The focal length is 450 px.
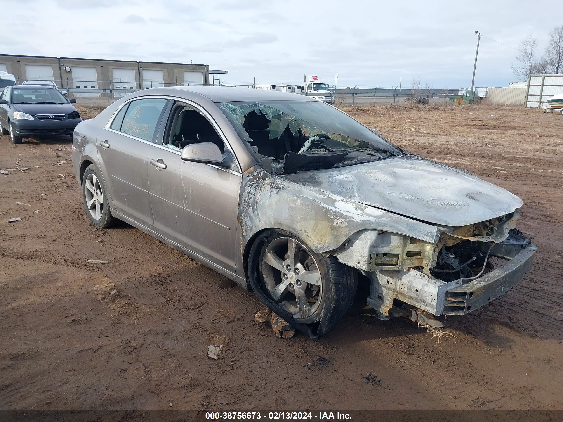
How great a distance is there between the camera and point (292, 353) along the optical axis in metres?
3.17

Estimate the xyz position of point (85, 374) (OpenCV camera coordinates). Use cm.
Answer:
(-127, 106, 289)

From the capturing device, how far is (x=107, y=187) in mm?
5141

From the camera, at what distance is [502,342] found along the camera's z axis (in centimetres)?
332

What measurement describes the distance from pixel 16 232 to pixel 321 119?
13.4ft

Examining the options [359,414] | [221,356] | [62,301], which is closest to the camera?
[359,414]

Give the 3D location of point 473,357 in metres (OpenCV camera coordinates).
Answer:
(1.35, 1.03, 3.13)

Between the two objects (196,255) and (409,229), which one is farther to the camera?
(196,255)

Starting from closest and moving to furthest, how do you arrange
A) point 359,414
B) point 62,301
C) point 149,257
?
point 359,414 → point 62,301 → point 149,257

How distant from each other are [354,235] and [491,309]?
1.76 metres

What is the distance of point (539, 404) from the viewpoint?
267cm

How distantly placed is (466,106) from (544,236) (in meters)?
32.2

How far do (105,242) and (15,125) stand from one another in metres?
9.88

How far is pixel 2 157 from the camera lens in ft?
36.7

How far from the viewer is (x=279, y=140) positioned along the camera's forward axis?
13.8 ft

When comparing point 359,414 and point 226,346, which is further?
point 226,346

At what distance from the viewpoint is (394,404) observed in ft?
8.76

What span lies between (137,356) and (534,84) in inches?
1511

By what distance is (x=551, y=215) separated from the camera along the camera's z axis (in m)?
6.38

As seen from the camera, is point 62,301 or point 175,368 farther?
point 62,301

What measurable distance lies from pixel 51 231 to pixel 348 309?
13.9 feet

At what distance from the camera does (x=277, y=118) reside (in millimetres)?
4219

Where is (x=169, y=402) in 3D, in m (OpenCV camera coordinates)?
(-0.67, 1.14, 2.67)
